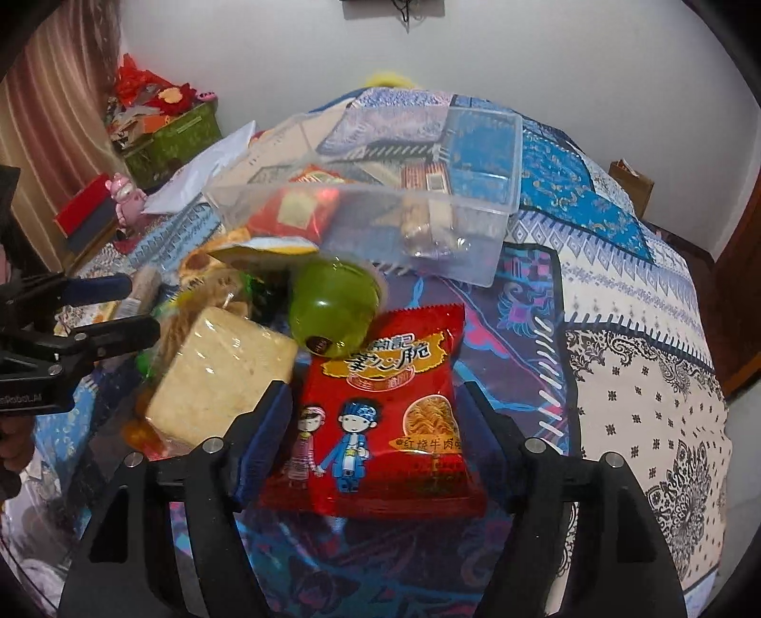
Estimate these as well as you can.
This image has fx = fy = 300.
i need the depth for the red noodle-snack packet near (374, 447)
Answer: approx. 10.7 centimeters
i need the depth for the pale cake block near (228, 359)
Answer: approx. 12.4 centimeters
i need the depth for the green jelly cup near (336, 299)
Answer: approx. 14.2 centimeters
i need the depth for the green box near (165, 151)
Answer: approx. 98.6 centimeters
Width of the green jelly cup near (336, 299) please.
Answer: approx. 4.4 centimeters
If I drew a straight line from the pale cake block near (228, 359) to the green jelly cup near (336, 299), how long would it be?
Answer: approx. 6.0 centimeters
